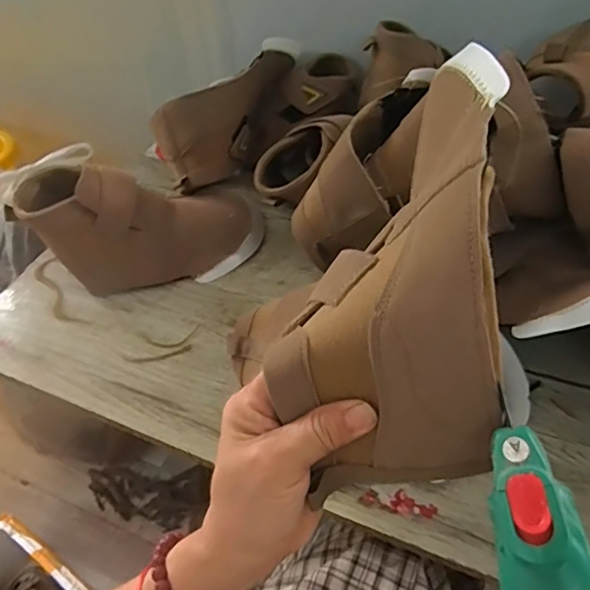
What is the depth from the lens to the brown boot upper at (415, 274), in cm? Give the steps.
Opposite edges: (465, 47), (456, 479)
True span parallel to the image plane ≈ 22.1 cm
Apparent span = √((465 - 456)² + (479 - 47)²) = 432 px
Focal length ≈ 550 px
Depth = focal length × true span / apparent span = 550 × 22.1 / 432 = 28.1 cm
